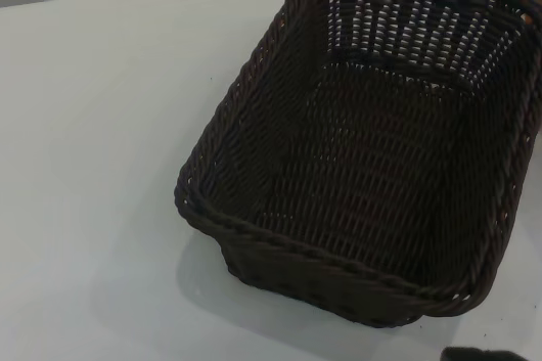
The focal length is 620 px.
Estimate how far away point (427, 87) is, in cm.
56.3
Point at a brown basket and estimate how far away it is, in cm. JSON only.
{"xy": [354, 174], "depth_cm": 50.9}
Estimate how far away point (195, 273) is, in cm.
48.3
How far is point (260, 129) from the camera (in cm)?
47.6
